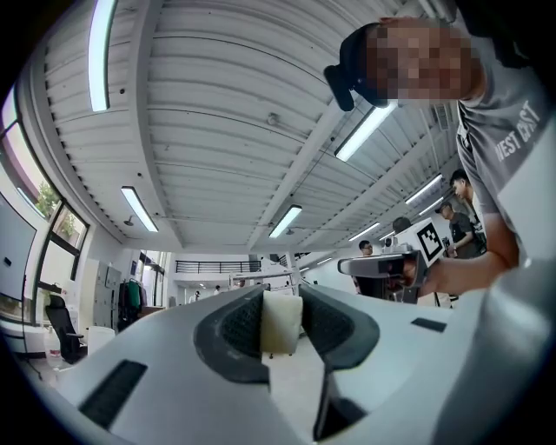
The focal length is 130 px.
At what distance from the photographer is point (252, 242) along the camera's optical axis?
3.71 meters

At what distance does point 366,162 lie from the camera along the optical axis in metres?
1.95

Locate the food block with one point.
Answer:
(282, 322)

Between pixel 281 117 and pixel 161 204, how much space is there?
217.5 centimetres

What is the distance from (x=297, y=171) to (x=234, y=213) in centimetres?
155.0

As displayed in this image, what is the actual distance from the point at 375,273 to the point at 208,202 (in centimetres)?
251.3

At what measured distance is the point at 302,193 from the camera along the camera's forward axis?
243.4 centimetres

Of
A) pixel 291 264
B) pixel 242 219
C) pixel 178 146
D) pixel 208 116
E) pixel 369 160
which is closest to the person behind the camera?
pixel 208 116

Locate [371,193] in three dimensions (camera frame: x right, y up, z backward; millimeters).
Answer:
(2112, 662, -2649)

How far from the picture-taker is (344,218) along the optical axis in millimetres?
3405

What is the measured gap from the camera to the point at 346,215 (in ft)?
10.88

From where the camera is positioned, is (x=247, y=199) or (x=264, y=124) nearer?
(x=264, y=124)

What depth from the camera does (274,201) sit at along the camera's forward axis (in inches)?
93.49

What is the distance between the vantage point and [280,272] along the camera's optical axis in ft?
12.27

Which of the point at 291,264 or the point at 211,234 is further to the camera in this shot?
the point at 291,264

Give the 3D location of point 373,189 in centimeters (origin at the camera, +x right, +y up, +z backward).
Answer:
(207.1, 73.4, -252.4)

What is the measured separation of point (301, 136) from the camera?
4.786 feet

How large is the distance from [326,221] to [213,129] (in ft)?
11.09
